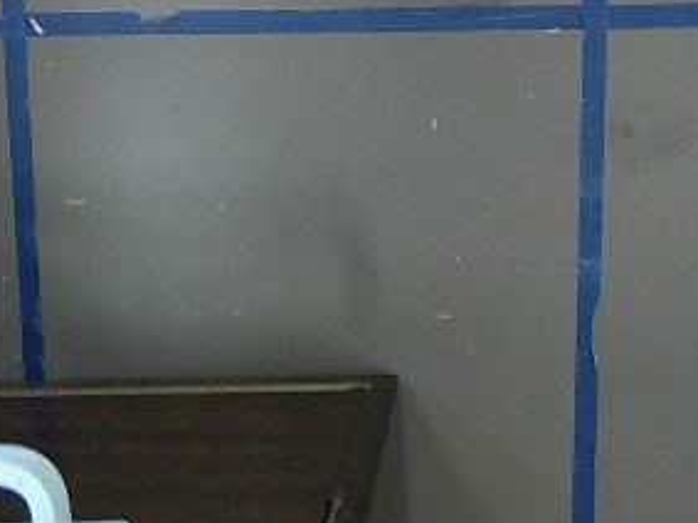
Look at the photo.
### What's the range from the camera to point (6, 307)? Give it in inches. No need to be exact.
20

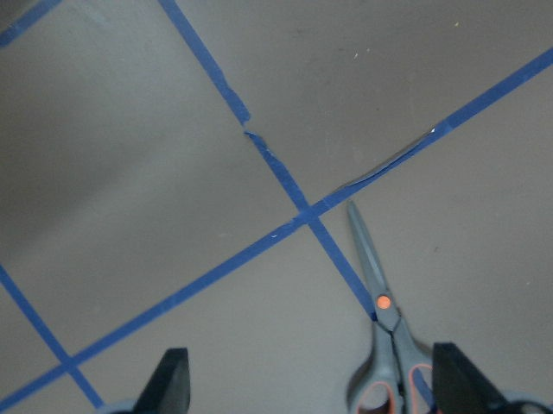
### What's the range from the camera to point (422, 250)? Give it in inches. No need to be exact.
12

